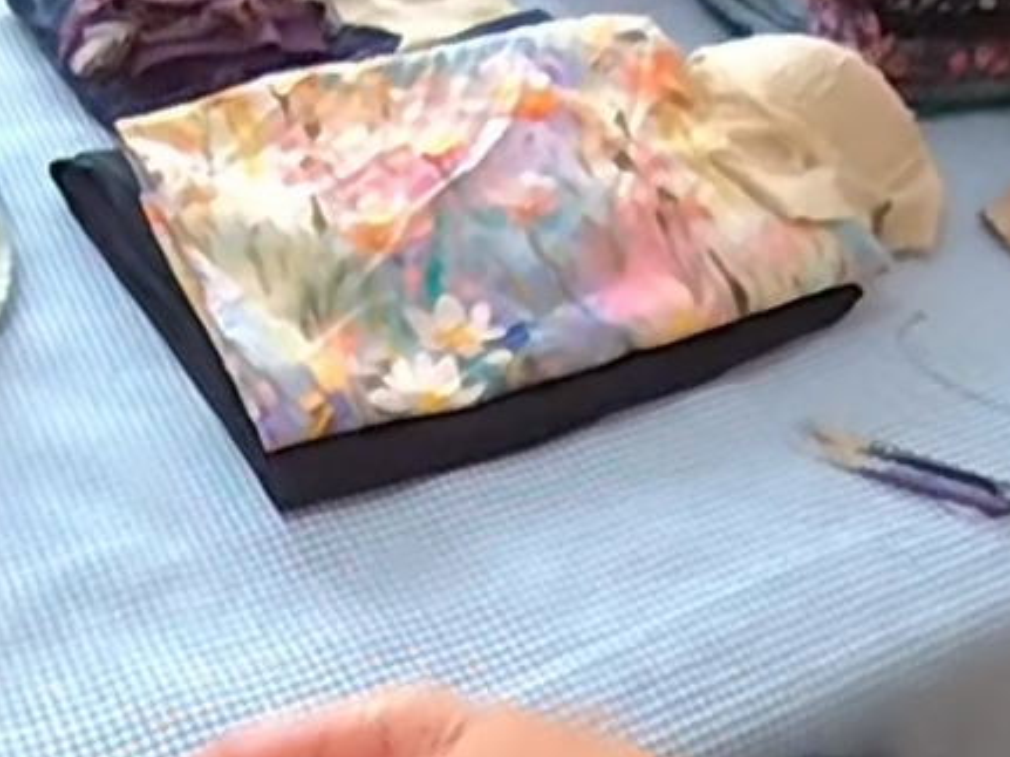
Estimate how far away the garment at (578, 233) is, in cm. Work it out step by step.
Endpoints: (176, 282), (915, 119)
Actual size ≈ 36.3 cm
Size in the image = √((915 - 176)² + (282 - 119)²) = 757 px
Focal length ≈ 1490 px
Distance = focal length × actual size / size in the image = 1490 × 36.3 / 757 = 71.4 cm
